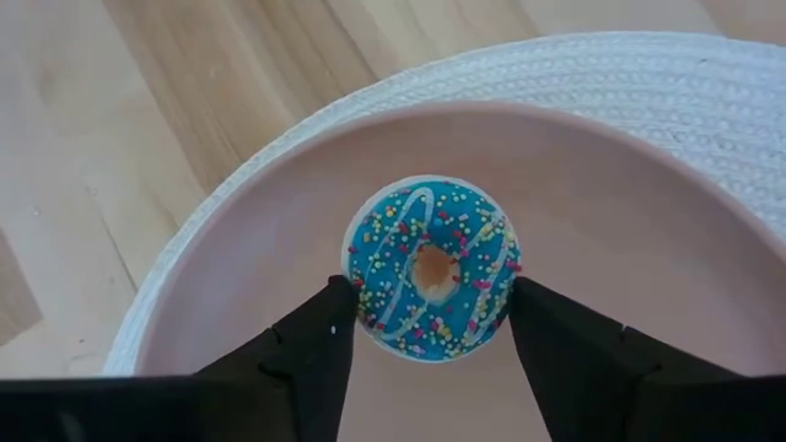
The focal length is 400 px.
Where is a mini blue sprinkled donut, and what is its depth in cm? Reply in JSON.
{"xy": [430, 269], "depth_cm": 10.0}
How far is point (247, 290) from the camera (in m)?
0.13
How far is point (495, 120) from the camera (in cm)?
10.9
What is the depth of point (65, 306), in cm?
15.8
